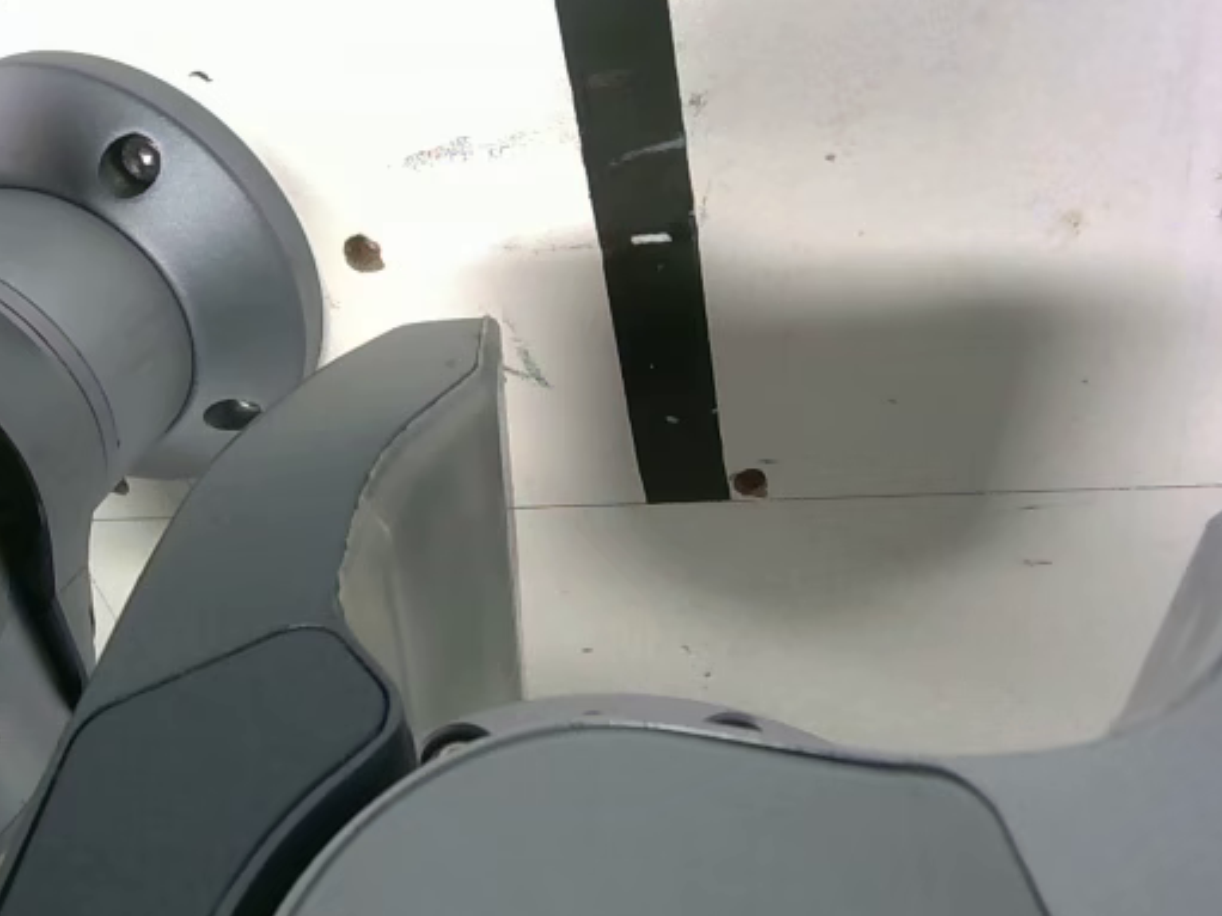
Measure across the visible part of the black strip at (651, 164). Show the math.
True size: about 1.9 cm
Edge pixels: (589, 176), (685, 159)
Apparent size = sqrt((685 - 589)^2 + (176 - 159)^2) = 97 px
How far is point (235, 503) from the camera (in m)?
0.088
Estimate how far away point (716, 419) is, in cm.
21.1
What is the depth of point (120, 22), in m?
0.188
